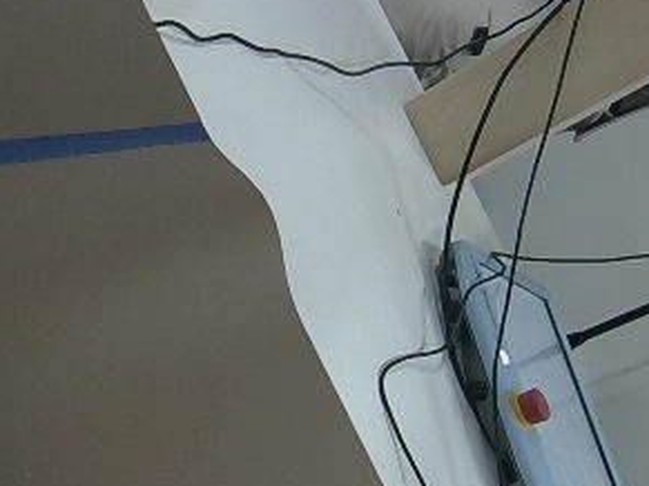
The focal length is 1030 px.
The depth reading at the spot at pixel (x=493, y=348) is 0.914m.
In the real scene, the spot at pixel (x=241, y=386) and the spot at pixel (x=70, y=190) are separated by 0.106m, point to point.
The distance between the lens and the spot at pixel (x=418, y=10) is 1.246m.
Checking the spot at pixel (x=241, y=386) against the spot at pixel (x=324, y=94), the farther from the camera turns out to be the spot at pixel (x=324, y=94).
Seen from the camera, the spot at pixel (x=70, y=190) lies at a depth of 0.387m.
